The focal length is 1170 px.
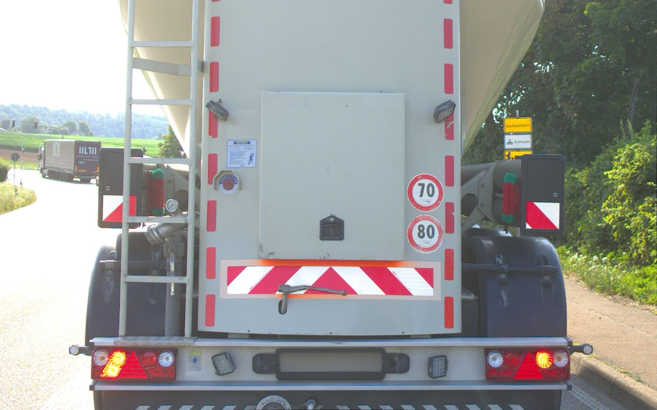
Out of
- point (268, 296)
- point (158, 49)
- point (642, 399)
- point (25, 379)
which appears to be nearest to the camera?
point (268, 296)

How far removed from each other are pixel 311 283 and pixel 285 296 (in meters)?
0.15

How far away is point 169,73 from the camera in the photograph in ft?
22.8

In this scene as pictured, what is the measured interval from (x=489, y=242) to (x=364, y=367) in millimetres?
2093

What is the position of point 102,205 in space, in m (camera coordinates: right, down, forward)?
(-1.18, 0.02, 6.21)

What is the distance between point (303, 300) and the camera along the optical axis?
5.87 meters

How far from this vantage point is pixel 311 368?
586cm

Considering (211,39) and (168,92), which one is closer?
(211,39)

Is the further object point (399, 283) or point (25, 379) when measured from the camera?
point (25, 379)

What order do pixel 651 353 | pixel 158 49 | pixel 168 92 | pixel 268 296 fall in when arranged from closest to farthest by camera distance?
pixel 268 296
pixel 158 49
pixel 168 92
pixel 651 353

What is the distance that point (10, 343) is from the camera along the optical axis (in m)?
10.9

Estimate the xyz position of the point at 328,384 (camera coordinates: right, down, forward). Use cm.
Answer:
(1, 91, 586)

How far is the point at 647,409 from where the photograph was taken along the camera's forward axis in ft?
25.7

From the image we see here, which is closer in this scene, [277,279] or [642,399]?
[277,279]

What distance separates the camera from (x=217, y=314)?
5.88 meters

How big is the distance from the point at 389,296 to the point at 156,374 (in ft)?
4.03

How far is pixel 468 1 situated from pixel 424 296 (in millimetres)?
1567

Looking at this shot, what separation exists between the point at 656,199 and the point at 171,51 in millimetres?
12937

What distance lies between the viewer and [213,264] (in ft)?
19.7

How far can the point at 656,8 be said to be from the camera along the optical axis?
24.2m

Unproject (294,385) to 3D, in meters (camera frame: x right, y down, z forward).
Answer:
(-0.16, 0.92, 5.86)

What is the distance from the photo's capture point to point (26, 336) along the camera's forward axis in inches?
452

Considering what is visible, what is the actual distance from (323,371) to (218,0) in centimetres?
199
